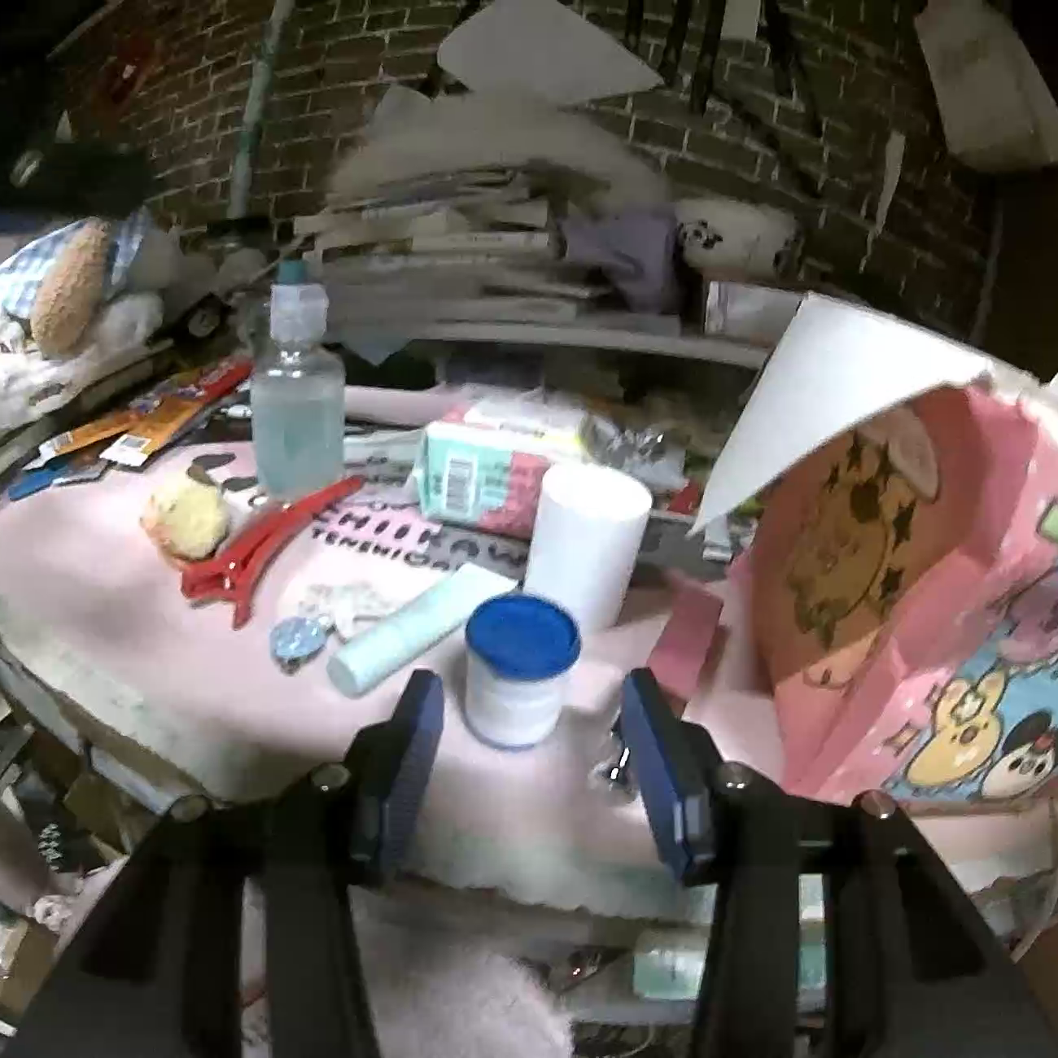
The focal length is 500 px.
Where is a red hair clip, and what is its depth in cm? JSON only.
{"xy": [258, 546], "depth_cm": 17.2}
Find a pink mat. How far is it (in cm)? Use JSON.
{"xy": [127, 619], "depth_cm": 14.5}
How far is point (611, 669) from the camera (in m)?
0.172
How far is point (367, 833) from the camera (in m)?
0.064
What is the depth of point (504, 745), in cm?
13.7
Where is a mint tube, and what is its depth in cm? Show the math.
Pixel: (421, 627)
Endpoints: (404, 604), (434, 647)
Size in pixels = sqrt((434 - 404)^2 + (647 - 604)^2) = 52 px
Physical size: about 1.8 cm
Distance from the camera = focal length * physical size / size in pixels = 500 * 1.8 / 52 = 17.3 cm
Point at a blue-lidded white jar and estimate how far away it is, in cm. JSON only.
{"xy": [518, 676], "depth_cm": 11.9}
